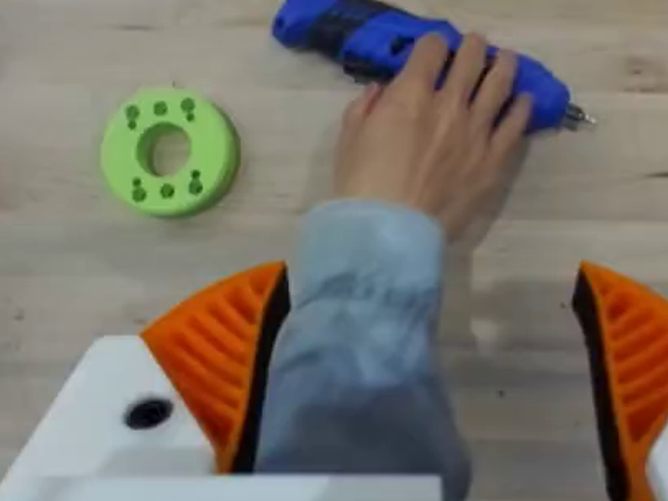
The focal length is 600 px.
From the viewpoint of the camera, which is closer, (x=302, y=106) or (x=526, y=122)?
(x=526, y=122)

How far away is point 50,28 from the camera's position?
45.6 cm

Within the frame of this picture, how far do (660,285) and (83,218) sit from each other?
0.405m

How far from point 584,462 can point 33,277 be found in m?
0.405

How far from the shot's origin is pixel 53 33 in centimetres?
45.6

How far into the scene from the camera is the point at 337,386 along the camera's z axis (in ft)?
0.873

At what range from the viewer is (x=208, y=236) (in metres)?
0.438

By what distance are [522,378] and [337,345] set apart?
0.188 metres

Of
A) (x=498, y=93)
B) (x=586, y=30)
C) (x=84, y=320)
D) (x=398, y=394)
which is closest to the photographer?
(x=398, y=394)

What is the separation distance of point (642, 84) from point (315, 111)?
228mm

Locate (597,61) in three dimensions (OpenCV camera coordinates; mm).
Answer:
(183, -132, 398)

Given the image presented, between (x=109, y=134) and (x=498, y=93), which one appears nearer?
(x=498, y=93)

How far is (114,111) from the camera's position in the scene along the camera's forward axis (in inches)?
17.61

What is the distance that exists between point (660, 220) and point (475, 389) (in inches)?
6.84

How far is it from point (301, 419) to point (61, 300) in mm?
260

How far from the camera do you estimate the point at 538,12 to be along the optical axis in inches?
15.91

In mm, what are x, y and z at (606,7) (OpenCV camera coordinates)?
(189, -170, 397)

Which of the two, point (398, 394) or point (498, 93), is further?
point (498, 93)

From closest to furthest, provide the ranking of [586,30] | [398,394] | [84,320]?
[398,394]
[586,30]
[84,320]

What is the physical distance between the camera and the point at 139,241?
44.5 cm

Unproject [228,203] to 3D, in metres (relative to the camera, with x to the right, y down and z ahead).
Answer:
(-0.072, -0.033, 0.436)

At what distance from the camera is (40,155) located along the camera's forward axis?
456 millimetres

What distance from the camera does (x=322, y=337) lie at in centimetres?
27.8
